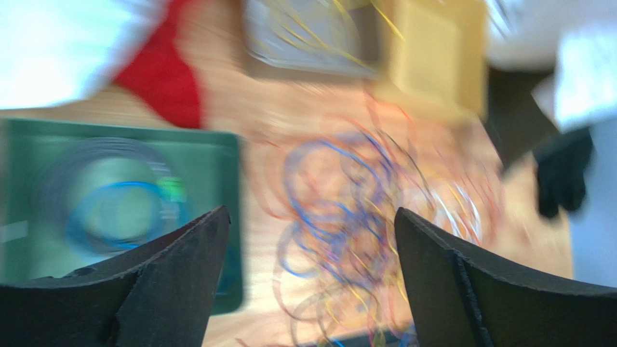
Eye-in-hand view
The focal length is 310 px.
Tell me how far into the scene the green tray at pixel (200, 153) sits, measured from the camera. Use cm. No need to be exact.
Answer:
36 cm
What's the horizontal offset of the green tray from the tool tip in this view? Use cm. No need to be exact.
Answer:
left 13 cm
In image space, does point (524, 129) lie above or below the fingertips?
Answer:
above
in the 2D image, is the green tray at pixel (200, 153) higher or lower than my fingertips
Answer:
higher
